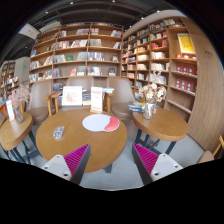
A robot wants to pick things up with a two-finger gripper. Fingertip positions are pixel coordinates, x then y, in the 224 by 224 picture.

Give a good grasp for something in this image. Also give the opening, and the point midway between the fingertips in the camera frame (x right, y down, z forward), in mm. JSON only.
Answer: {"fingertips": [[52, 132], [64, 132]], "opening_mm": 86, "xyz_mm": [-316, 123, 435]}

